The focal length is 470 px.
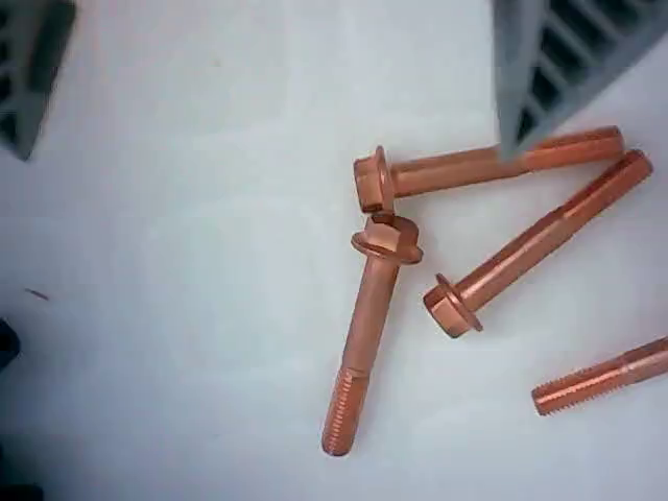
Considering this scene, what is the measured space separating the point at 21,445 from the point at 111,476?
0.052m

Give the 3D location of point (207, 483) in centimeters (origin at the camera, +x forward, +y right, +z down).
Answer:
(25.4, -6.2, 12.7)

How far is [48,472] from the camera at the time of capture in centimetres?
25.3

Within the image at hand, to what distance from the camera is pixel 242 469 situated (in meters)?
0.256

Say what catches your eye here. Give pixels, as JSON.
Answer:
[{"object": "bolts", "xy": [371, 303]}]

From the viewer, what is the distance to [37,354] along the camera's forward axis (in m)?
0.263

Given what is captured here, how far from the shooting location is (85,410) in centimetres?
26.0

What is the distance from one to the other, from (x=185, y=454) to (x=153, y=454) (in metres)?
0.017

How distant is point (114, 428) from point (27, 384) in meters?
0.054

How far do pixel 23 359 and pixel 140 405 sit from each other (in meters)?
0.070

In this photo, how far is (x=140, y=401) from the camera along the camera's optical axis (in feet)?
0.859

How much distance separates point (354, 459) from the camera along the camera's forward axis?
0.257m

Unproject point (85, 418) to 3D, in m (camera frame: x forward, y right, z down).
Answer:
(0.260, -0.130, 0.095)

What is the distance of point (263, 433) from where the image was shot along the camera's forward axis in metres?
0.259

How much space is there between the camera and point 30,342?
264mm
